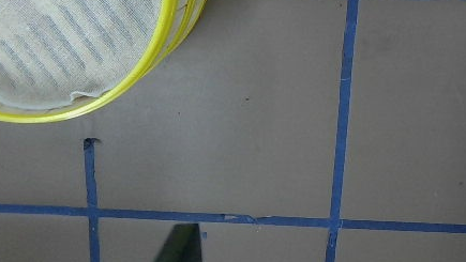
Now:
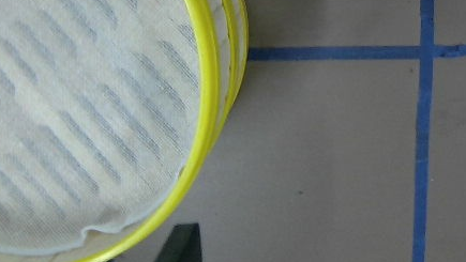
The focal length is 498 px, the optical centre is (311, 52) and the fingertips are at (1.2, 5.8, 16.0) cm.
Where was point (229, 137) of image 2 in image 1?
[193, 49]
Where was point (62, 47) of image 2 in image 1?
out of view
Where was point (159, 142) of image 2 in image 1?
[132, 32]
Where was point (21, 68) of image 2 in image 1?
out of view
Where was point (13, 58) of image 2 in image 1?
out of view
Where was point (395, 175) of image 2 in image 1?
[324, 90]
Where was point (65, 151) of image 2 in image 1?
[61, 35]
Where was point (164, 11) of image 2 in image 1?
out of view
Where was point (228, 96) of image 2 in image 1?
[188, 5]
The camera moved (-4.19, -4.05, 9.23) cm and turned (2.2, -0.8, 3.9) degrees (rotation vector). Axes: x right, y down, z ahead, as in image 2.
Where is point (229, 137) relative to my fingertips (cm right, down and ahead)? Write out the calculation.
Same point in image 1: (193, 49)
Lens distortion: small
Corrected for the turn = (193, 49) rotated by (-2.2, 0.8, -3.9) degrees = (201, 76)
Disparity in y = 76 - 137 = -61 px
Pixels from centre = 76 - 52 = 24 px
Depth = (focal length · move down - pixels from centre · move ahead) / disparity = (498 · (-4.05) - 24 · 9.23) / (-61) = (-2016.9 - 221.52) / (-61) = -2238.42 / (-61) = 36.7 cm
Right of the camera = (x - centre x) · depth / focal length = (229 - 311) · 36.7 / 498 = -6.0 cm
Down from the camera = (y - centre y) · depth / focal length = (137 - 52) · 36.7 / 498 = 6.3 cm
Offset = (right, down, depth) - fingertips = (-6.0, 6.3, 36.7) - (1.2, 5.8, 16.0) = (-7.2, 0.5, 20.7) cm
Between the fingers? no
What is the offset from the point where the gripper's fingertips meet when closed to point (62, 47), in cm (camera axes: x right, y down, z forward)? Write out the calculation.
Same point in image 1: out of view, so can't triangulate
Depth by eye ≈ 26.5 cm
Right of the camera = (x - centre x) · depth / focal length = (62 - 311) · 26.5 / 498 = -13.2 cm
Down from the camera = (y - centre y) · depth / focal length = (47 - 52) · 26.5 / 498 = -0.3 cm
Offset = (right, down, depth) - fingertips = (-13.2, -0.3, 26.5) - (1.2, 5.8, 16.0) = (-14.4, -6.1, 10.5) cm
Between the fingers? no
